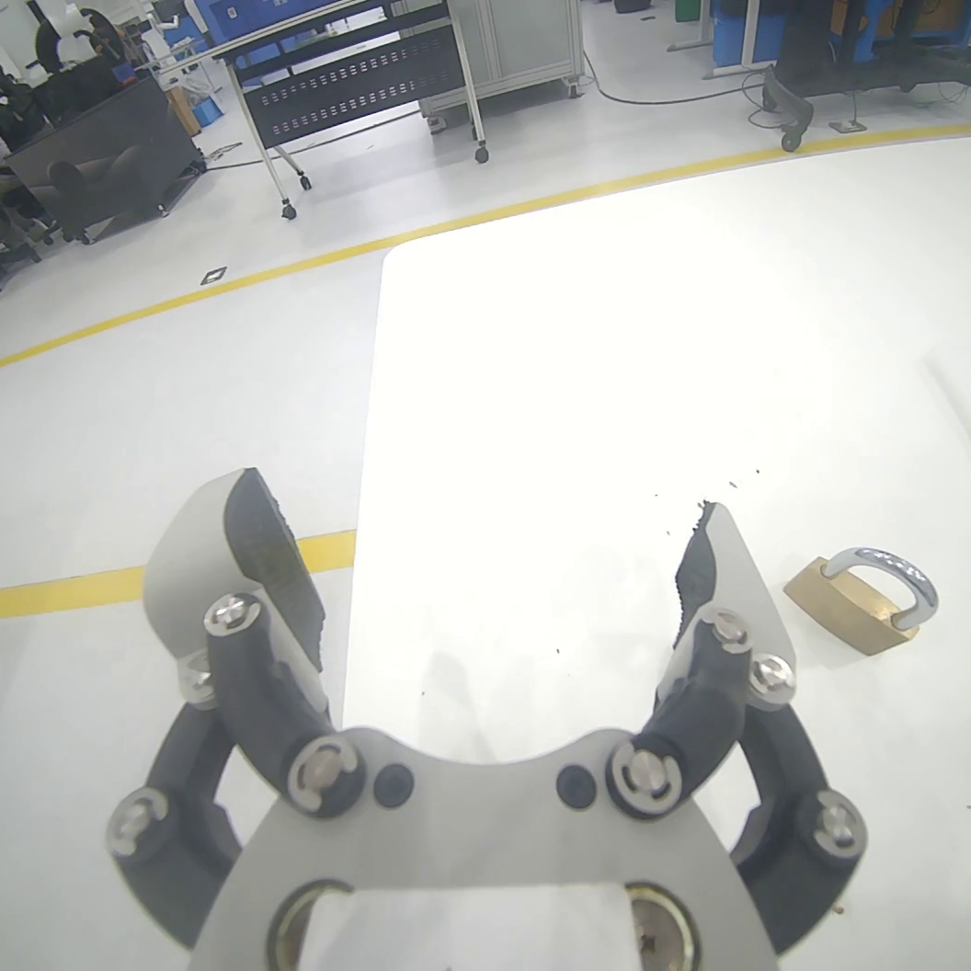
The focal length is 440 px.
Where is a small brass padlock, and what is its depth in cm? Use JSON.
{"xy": [837, 598], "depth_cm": 18.7}
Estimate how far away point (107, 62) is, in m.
2.414
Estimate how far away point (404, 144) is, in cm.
252.3
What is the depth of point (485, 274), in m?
0.405
